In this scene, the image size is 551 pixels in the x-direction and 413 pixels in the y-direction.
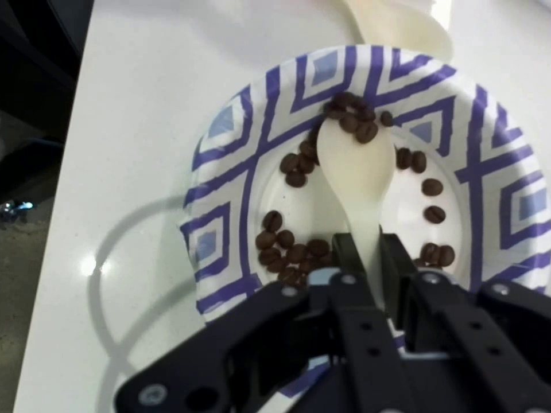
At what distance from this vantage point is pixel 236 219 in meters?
0.178

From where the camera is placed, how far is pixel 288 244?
192 millimetres

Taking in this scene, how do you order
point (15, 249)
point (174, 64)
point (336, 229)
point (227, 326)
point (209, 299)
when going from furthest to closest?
point (15, 249)
point (174, 64)
point (336, 229)
point (209, 299)
point (227, 326)

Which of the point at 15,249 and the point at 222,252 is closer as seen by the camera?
the point at 222,252

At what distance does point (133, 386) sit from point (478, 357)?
71 mm

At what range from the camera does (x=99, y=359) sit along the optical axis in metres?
0.203

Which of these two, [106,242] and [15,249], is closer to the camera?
[106,242]

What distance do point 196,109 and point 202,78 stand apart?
0.016 m

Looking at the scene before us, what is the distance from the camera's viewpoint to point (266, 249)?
0.625 ft

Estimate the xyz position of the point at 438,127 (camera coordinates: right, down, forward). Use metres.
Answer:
(0.069, -0.034, 0.176)

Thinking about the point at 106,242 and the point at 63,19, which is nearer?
the point at 106,242

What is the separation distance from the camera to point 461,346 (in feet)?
0.293

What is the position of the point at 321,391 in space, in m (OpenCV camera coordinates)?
(0.009, 0.038, 0.086)

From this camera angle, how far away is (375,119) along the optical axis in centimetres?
18.1

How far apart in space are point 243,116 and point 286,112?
0.067 ft

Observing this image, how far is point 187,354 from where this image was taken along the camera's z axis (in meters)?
0.095

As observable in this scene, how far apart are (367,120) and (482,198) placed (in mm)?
60

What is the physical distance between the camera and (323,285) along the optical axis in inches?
5.19

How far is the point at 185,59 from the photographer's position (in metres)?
0.215

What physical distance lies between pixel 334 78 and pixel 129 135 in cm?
10.8

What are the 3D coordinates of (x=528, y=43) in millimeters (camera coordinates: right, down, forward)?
(129, -84, 210)

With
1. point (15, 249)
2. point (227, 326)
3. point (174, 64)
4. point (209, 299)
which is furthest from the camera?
point (15, 249)
